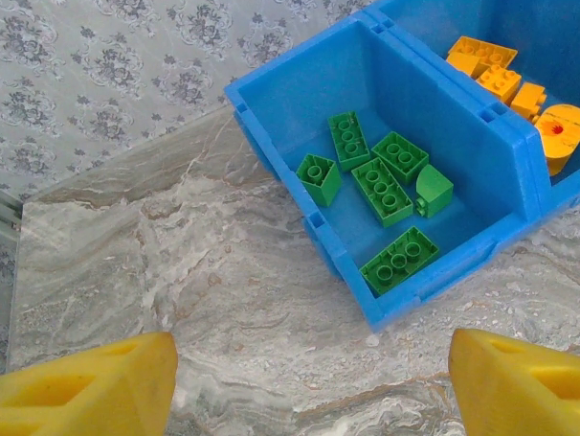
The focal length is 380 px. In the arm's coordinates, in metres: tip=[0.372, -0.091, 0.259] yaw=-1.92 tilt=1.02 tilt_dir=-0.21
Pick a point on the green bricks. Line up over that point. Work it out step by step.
Green bricks: pixel (382, 191)
Where the gripper would land: (382, 415)
Offset right in the image ≈ 0.021 m
Offset up in the image ≈ 0.191 m
Image right, in the arm's axes = (cos(yaw), sin(yaw)) = (cos(-1.92), sin(-1.92)) = (-0.342, -0.940)
Image up, in the arm's axes = (-sin(yaw), cos(yaw)) = (0.940, -0.342)
Move = offset right * image right + offset up * image up = 0.021 * (-0.342, -0.940) + 0.191 * (0.940, -0.342) = (0.172, -0.085) m
New position = tip + move = (0.372, -0.091) + (0.172, -0.085) = (0.544, -0.176) m
Length of the move = sqrt(0.172^2 + (-0.085)^2) = 0.192 m
Lined up to begin with (within 0.02 m)? 0.192 >= 0.02, so no
